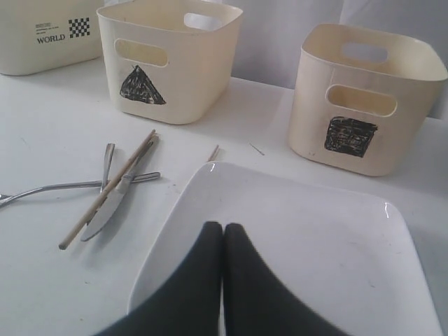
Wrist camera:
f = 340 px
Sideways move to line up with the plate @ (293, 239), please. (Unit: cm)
right by 8
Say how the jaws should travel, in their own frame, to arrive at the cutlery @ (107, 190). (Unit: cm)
left by 12, down by 10, forward by 24
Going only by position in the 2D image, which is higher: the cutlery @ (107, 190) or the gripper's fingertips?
The cutlery @ (107, 190).
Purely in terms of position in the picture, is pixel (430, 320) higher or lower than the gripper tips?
Lower.
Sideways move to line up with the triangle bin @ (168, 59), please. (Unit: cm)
left by 7
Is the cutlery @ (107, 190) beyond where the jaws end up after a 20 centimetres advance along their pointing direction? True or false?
True.
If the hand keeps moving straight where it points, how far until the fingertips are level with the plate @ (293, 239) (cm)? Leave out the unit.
20
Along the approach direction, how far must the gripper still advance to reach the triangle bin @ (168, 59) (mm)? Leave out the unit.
391
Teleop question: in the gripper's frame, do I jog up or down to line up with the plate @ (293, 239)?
down
